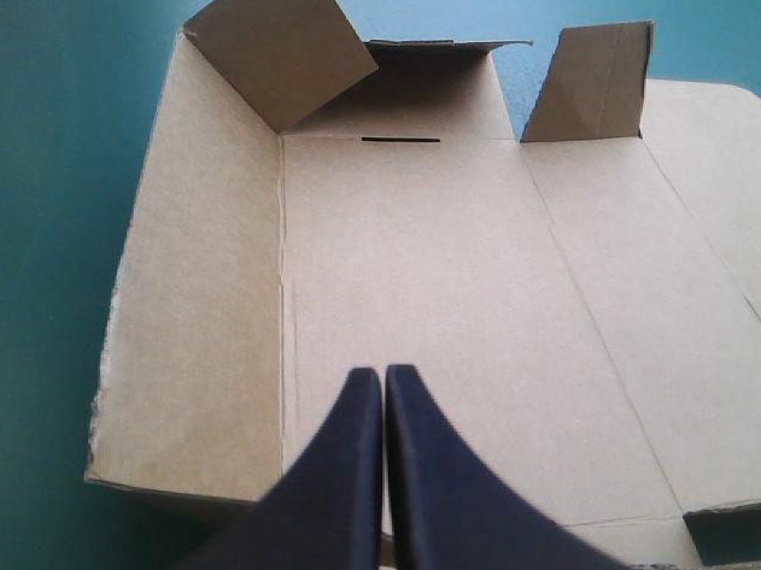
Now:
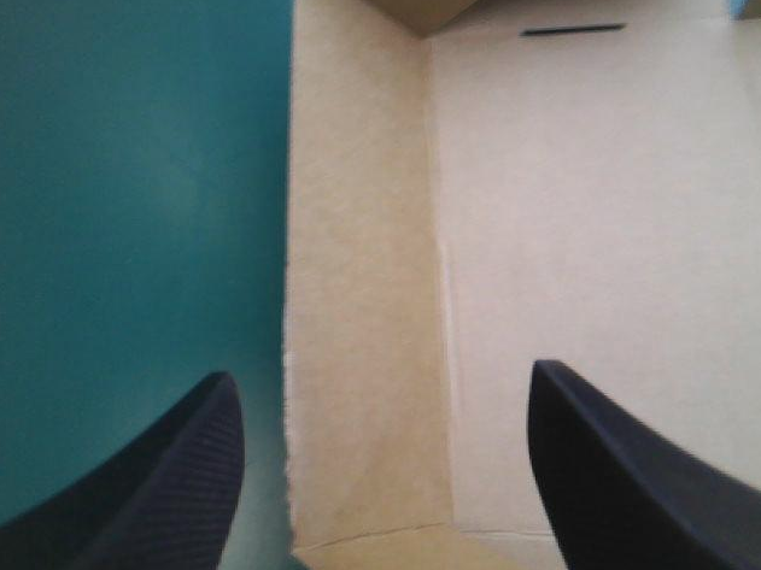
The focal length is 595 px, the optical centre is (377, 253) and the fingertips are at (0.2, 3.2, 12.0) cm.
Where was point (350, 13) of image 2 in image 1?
[217, 87]
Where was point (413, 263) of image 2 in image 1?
[257, 283]
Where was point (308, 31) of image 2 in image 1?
[178, 79]
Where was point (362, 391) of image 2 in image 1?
[192, 362]
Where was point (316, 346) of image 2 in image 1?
[149, 304]
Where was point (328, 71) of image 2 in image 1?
[193, 112]
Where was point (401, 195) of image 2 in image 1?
[249, 227]
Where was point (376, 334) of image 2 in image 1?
[214, 321]
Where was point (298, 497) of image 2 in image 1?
[104, 426]
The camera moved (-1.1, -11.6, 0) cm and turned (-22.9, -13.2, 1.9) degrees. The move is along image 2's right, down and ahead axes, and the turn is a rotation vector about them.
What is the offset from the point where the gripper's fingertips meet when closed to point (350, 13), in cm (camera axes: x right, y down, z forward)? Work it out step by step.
Match in image 1: (217, 87)
Lens distortion: small
Without the rotation = (217, 87) rotated by (22.9, 13.2, -1.9) degrees = (330, -202)
Parallax in y = -202 − 13 = -215 px
Pixels from centre = -202 − 253 = -455 px
Depth = (focal length × move down − pixels from centre × move ahead) / parallax = (595 × (-11.6) − (-455) × 0) / (-215) = (-6902 − 0) / (-215) = -6902 / (-215) = 32.1 cm
Right of the camera = (x − centre x) × depth / focal length = (350 − 377) × 32.1 / 595 = -1.5 cm
Down from the camera = (y − centre y) × depth / focal length = (13 − 253) × 32.1 / 595 = -12.9 cm
Offset = (right, down, depth) − fingertips = (-1.5, -12.9, 32.1) − (0.2, 3.2, 12.0) = (-1.7, -16.1, 20.1) cm
Is that point where the fingertips would close? no
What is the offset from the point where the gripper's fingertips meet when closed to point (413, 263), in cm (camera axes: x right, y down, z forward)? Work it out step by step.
Match in image 1: (257, 283)
Lens distortion: small
Without the rotation = (257, 283) rotated by (22.9, 13.2, -1.9) degrees = (391, 39)
Parallax in y = 39 − 263 = -224 px
Pixels from centre = 39 − 253 = -214 px
Depth = (focal length × move down − pixels from centre × move ahead) / parallax = (595 × (-11.6) − (-214) × 0) / (-224) = (-6902 − 0) / (-224) = -6902 / (-224) = 30.8 cm
Right of the camera = (x − centre x) × depth / focal length = (413 − 377) × 30.8 / 595 = 1.9 cm
Down from the camera = (y − centre y) × depth / focal length = (263 − 253) × 30.8 / 595 = 0.5 cm
Offset = (right, down, depth) − fingertips = (1.9, 0.5, 30.8) − (0.2, 3.2, 12.0) = (1.7, -2.7, 18.8) cm
Is that point where the fingertips would close? no
